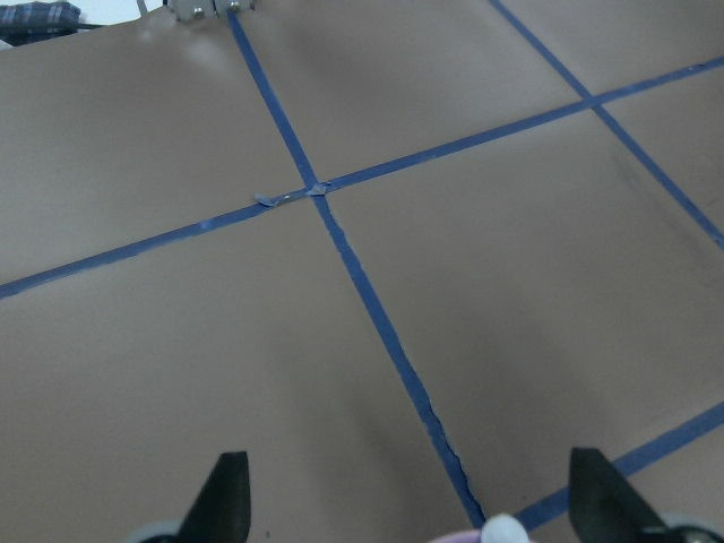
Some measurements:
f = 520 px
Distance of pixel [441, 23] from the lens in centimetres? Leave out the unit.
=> 47.6
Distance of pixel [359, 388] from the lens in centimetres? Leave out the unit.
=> 30.0
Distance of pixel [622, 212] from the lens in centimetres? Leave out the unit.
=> 37.2
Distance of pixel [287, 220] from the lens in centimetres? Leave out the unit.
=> 35.8
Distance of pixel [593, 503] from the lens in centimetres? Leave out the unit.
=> 13.0
